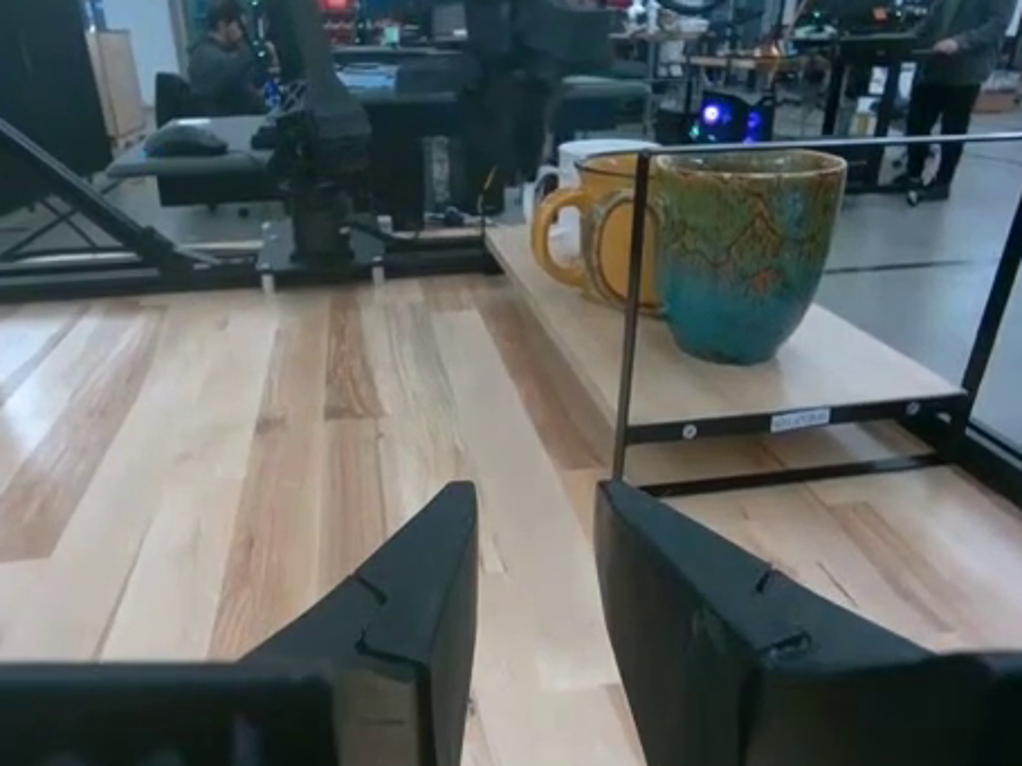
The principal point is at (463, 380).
Report the vector from the camera to the black frame bar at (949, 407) as three numbers in centimeters, with axes x forward, y left, z up.
(40.5, -27.1, -1.5)
